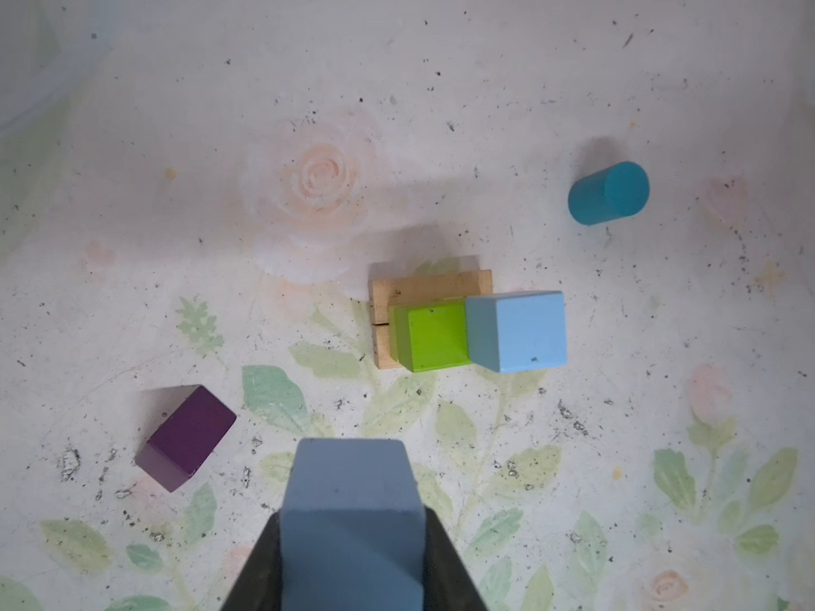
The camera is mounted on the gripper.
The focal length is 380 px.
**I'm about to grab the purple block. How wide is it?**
approx. 29 mm

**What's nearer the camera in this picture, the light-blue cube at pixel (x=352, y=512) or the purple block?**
the light-blue cube

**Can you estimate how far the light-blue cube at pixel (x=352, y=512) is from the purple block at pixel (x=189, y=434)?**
approx. 161 mm

